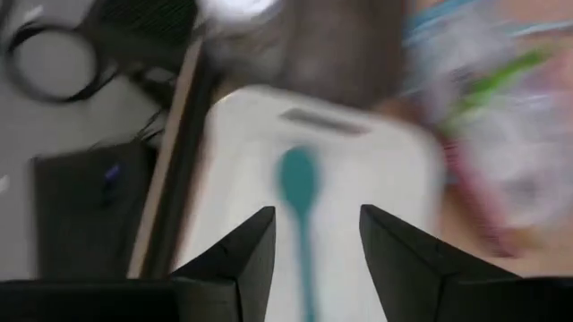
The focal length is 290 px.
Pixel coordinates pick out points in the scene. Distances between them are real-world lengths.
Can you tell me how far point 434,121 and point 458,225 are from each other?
0.323ft

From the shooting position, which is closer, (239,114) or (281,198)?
(239,114)

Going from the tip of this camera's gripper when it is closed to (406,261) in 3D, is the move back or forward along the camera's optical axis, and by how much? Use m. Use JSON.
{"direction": "back", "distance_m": 0.038}

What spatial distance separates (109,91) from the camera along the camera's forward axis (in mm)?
1164

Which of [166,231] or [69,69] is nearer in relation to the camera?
[166,231]

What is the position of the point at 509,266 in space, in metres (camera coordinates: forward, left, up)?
(0.246, -0.190, -0.088)

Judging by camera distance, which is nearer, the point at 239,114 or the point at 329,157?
the point at 239,114

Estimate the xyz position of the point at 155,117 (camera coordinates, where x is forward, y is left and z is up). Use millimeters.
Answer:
(1147, 530, 185)

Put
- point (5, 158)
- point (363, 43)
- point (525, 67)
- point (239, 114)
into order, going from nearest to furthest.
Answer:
point (239, 114) → point (525, 67) → point (363, 43) → point (5, 158)

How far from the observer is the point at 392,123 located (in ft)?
0.60

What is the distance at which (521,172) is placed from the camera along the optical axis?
0.655 feet

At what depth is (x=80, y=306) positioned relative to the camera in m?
0.04

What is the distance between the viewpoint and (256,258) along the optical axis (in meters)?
0.07

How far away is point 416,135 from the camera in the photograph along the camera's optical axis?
0.591 feet

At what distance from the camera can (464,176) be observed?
215mm

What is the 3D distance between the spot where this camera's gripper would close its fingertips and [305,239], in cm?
13.6

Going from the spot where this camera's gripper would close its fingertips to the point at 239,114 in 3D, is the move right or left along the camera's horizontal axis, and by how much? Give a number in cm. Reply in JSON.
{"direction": "left", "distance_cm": 4.2}

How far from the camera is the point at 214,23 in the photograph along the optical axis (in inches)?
6.70

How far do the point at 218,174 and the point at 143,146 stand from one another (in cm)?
49.7

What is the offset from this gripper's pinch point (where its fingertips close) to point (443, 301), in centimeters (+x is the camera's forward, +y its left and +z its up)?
(-5.2, -2.1, -0.9)

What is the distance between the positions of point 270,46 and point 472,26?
0.16 m

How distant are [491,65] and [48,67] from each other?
1479mm

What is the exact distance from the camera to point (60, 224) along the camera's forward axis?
58.1 centimetres

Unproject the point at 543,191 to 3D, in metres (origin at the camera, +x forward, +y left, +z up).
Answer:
(0.206, -0.183, -0.020)

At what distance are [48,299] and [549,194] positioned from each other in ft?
0.92

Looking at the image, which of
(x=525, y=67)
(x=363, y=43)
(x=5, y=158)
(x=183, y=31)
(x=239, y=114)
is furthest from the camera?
(x=5, y=158)

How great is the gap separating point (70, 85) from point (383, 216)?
1.42 metres
